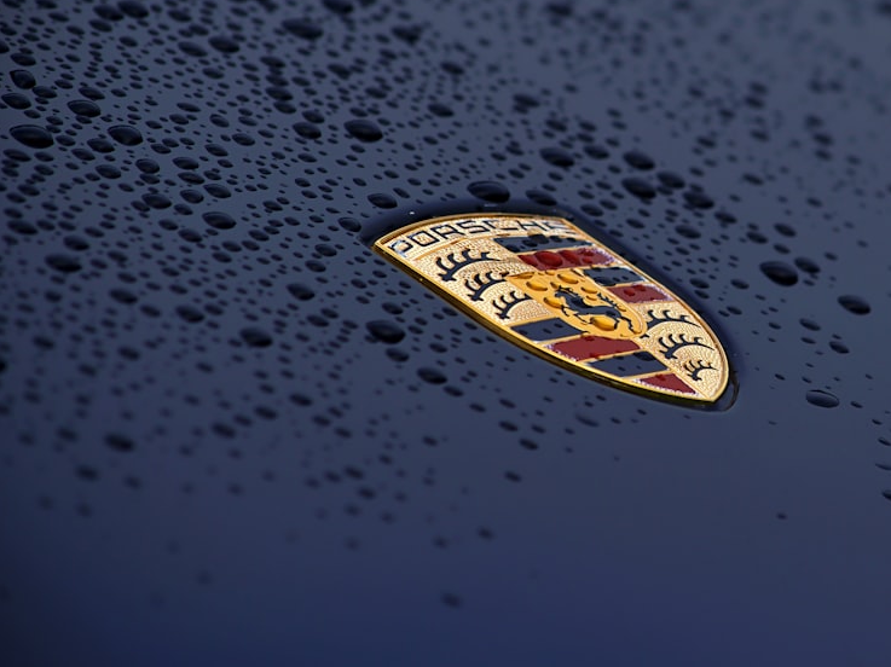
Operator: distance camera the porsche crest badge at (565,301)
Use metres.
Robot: Approximately 0.332 metres.
